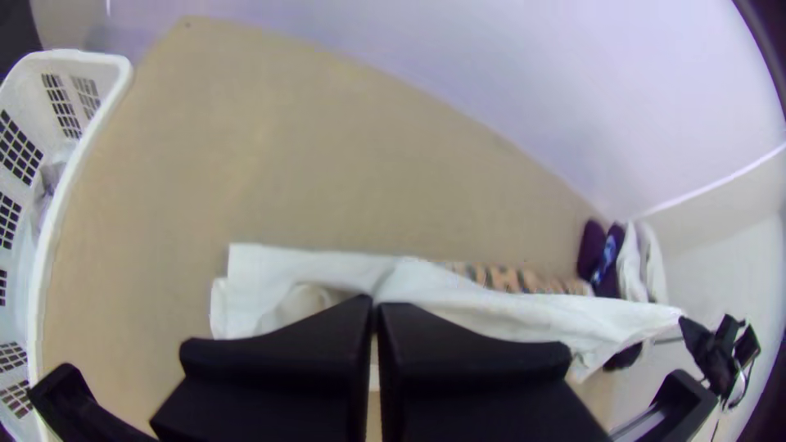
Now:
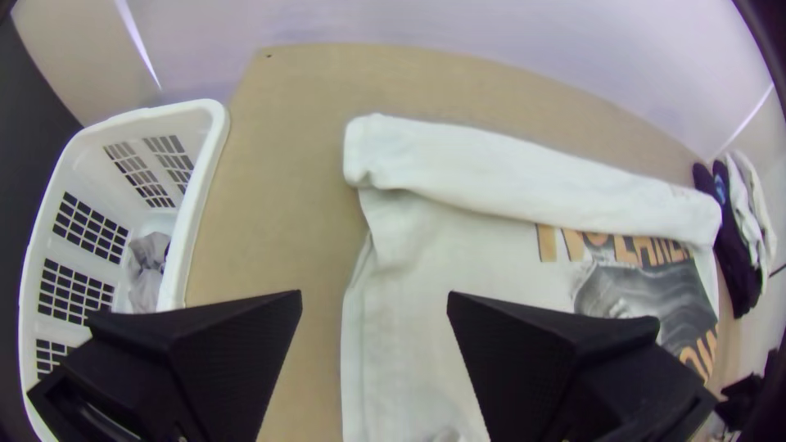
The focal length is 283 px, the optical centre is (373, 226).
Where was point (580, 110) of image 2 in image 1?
[457, 139]
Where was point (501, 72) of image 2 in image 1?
[386, 85]
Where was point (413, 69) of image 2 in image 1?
[298, 65]
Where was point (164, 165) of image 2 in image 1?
[82, 103]
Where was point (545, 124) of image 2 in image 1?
[405, 142]
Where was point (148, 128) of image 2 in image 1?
[76, 68]
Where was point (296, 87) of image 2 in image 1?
[192, 62]
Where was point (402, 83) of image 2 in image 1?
[279, 76]
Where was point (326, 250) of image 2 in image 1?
[159, 209]
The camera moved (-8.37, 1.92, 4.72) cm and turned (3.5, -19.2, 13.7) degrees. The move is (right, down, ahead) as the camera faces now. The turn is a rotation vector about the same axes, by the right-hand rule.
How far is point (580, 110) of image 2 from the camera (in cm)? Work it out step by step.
In image 1: (457, 139)
Lens distortion: too large to triangulate
Estimated depth ≈ 31.8 cm
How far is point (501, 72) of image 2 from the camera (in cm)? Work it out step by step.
In image 1: (386, 85)
Lens distortion: too large to triangulate
Estimated depth ≈ 33.0 cm
